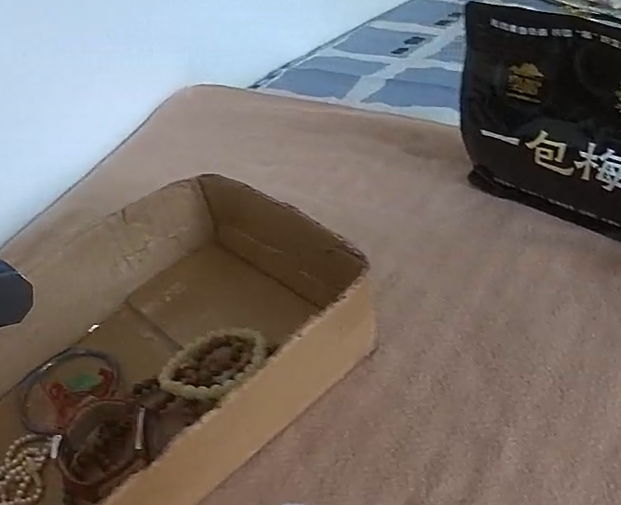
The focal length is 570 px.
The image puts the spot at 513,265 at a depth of 36.4 cm.
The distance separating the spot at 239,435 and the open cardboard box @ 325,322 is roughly 6.7 cm.
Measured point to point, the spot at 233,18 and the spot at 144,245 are 40.5 cm apart.
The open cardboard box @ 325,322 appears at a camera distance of 26.7 cm.
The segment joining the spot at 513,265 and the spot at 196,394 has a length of 21.9 cm.
